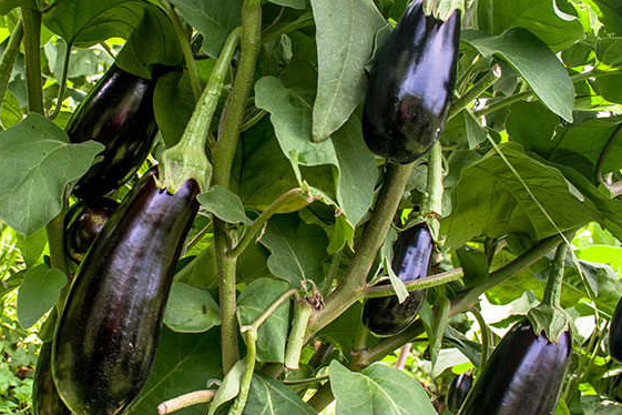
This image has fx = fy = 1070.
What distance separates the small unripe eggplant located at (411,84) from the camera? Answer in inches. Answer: 30.7 inches
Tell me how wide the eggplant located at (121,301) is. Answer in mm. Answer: 76 millimeters
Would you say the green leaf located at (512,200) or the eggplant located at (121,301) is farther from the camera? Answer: The green leaf
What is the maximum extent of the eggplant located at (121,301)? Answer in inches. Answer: 7.9 inches
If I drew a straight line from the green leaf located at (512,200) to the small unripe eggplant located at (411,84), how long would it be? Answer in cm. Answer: 39.6 centimeters
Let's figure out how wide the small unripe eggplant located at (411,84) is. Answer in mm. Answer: 61 millimeters
